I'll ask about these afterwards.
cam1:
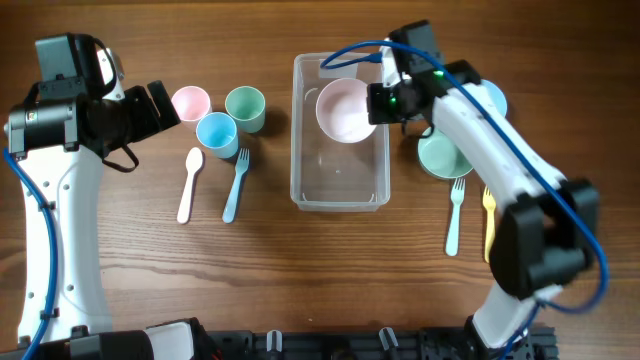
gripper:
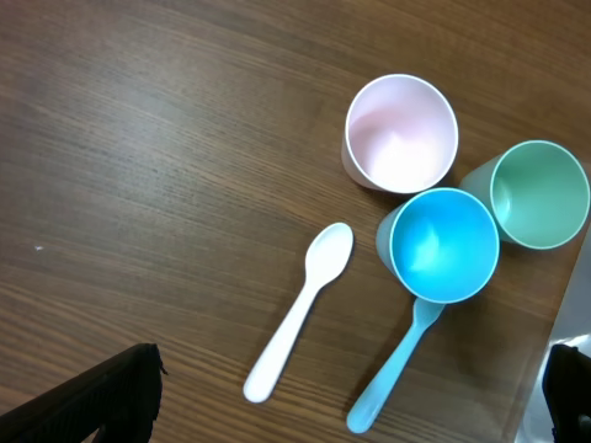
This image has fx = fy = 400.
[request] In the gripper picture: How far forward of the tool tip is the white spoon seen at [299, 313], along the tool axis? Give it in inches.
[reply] 7.3 inches.
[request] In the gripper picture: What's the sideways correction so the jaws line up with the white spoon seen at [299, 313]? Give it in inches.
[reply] 1.8 inches left.
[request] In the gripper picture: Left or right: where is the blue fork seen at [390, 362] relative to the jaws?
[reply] Right.
